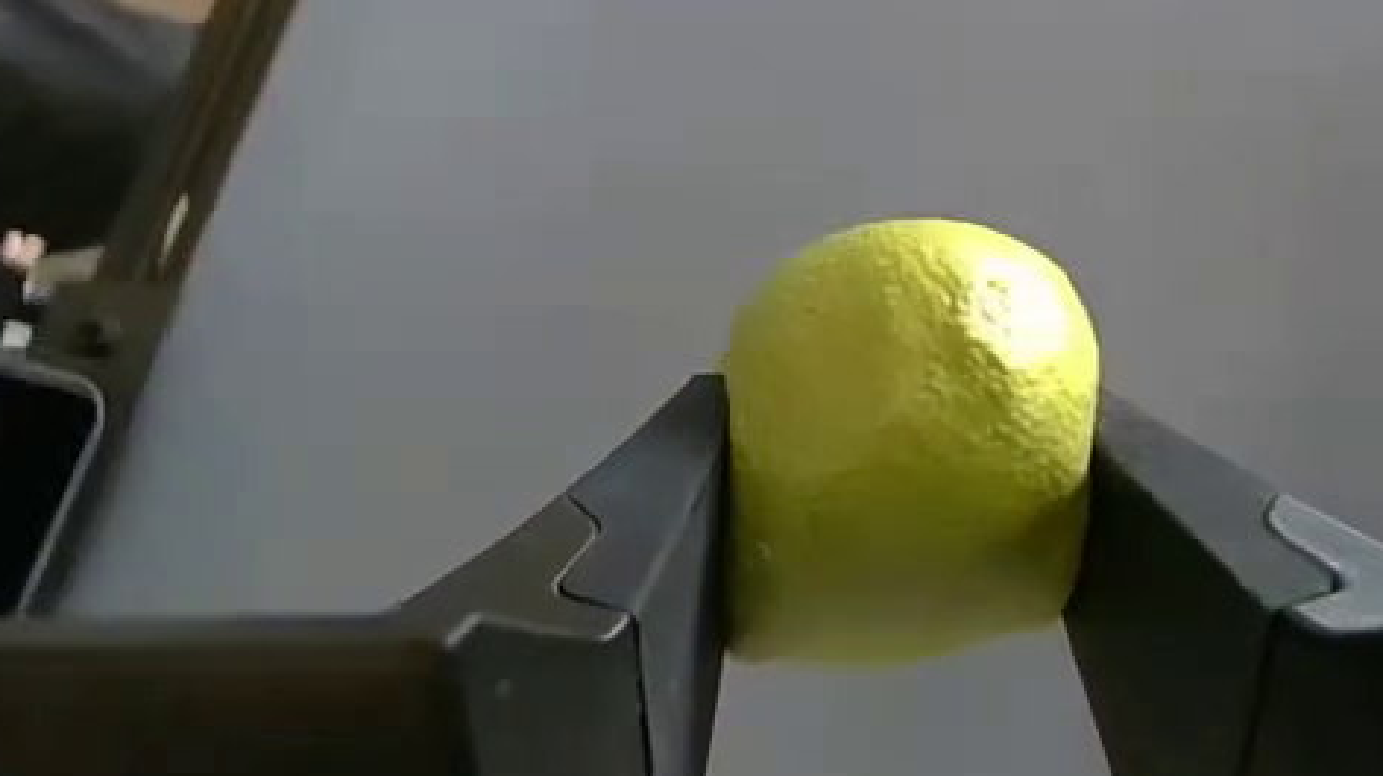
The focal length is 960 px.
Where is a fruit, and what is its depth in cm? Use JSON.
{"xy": [912, 355], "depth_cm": 8.1}
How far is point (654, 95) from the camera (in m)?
0.189
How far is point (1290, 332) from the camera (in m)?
0.165
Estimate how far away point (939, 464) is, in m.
0.080
